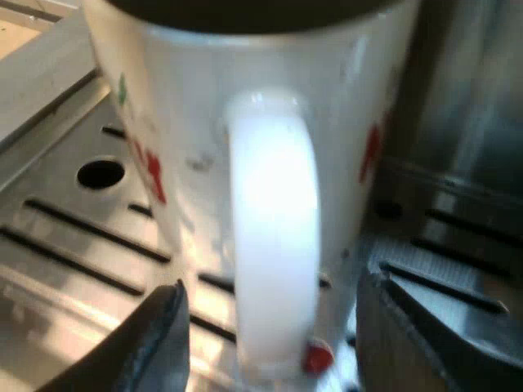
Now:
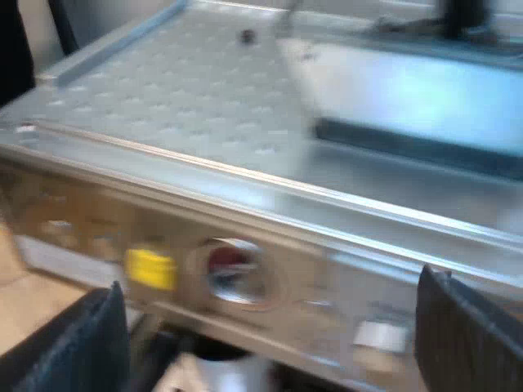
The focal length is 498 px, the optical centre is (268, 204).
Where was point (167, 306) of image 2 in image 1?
out of view
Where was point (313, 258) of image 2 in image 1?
out of view
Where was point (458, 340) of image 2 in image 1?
on the gripper
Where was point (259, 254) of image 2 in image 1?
out of view
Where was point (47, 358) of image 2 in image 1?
on the gripper
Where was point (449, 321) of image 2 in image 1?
on the gripper
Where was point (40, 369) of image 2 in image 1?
on the gripper
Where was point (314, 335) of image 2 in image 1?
out of view
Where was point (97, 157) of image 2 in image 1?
out of view
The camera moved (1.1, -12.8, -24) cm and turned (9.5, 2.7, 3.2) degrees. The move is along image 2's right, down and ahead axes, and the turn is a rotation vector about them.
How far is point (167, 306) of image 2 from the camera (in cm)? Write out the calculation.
In image 1: out of view, so can't triangulate
Depth ≈ 26.0 cm
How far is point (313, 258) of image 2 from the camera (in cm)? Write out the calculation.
In image 1: out of view, so can't triangulate
Depth ≈ 20.0 cm
